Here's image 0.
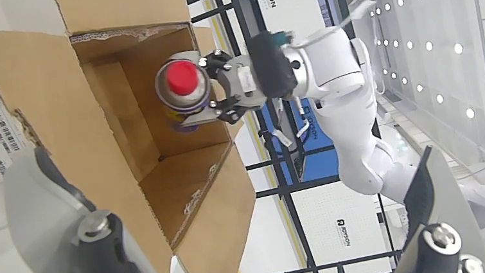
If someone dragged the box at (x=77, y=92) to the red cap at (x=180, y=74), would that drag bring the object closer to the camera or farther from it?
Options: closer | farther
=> farther
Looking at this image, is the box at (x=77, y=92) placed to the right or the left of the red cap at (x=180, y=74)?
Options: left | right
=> left
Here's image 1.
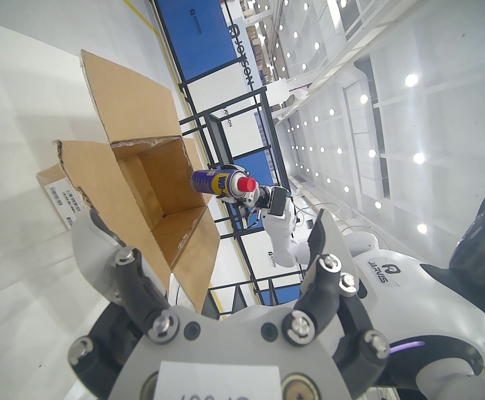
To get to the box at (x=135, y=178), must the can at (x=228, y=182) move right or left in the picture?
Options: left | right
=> left
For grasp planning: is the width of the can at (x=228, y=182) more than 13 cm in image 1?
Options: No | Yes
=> No
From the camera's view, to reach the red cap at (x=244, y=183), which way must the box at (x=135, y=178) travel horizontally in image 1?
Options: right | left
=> right
